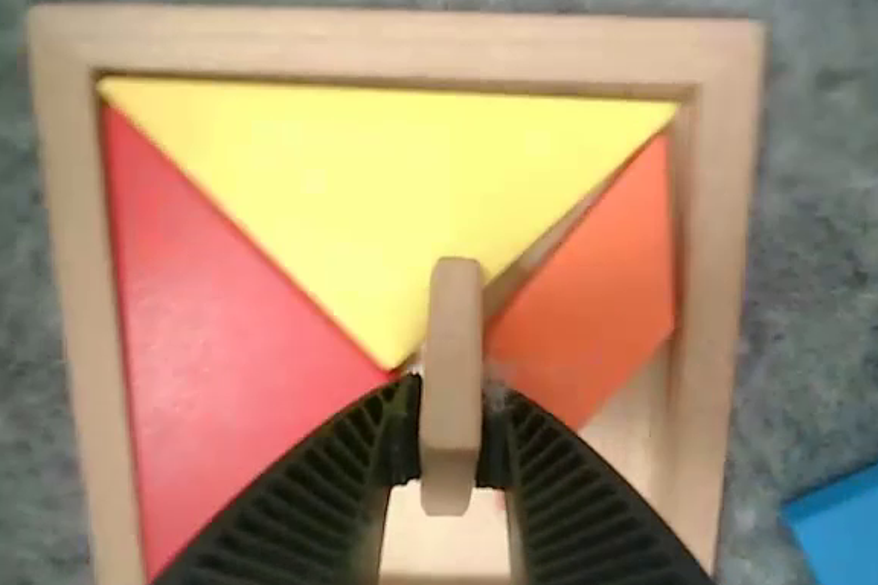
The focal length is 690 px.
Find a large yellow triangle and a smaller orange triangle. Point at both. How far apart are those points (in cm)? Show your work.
Large yellow triangle: pixel (374, 185), depth: about 12.6 cm
Smaller orange triangle: pixel (604, 300), depth: about 13.0 cm
Gap in the image plane: about 4.8 cm
Depth gap = 13.0 - 12.6 = 0.4 cm
Straight-line distance = sqrt(gap in the image plane^2 + depth gap^2) = sqrt(4.8^2 + 0.4^2) = 4.8 cm
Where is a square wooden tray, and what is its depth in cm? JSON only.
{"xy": [404, 44], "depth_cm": 12.0}
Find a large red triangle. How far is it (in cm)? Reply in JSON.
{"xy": [206, 337], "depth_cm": 13.6}
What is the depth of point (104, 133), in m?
0.127
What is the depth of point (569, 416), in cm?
13.5
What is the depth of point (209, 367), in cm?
13.8
